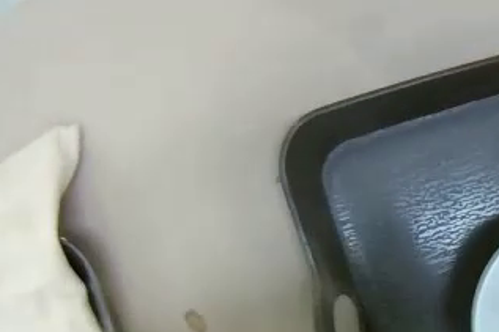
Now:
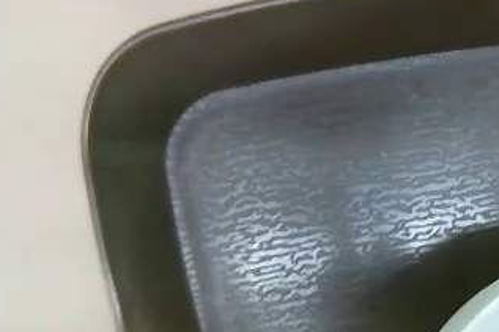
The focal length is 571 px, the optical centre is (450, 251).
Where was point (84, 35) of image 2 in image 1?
[255, 114]
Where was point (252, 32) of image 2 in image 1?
[367, 108]
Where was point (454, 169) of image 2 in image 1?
[481, 167]
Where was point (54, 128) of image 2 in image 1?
[245, 170]
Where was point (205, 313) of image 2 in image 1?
[353, 264]
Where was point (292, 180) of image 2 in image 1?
[394, 184]
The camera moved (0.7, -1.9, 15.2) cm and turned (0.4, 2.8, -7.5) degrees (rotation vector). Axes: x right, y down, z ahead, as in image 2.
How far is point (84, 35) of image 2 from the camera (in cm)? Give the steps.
Same point in image 1: (255, 114)
Lens distortion: too large to triangulate
Depth ~ 15.8 cm
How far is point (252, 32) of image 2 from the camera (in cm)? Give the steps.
Same point in image 1: (367, 108)
Lens distortion: too large to triangulate
Depth ~ 15.0 cm
